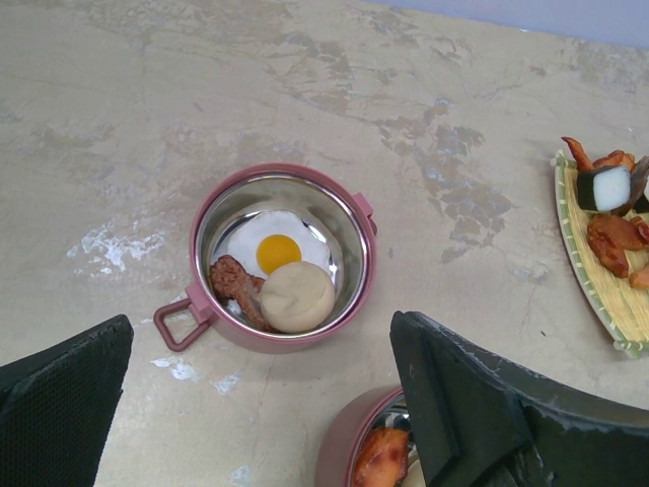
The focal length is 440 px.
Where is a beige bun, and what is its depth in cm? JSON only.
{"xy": [296, 296], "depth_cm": 32.6}
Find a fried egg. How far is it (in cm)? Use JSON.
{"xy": [277, 250], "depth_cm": 38.2}
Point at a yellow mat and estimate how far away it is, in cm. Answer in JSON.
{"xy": [647, 295], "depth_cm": 45.3}
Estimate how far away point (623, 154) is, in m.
0.484
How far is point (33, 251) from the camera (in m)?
0.358
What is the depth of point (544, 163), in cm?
49.9
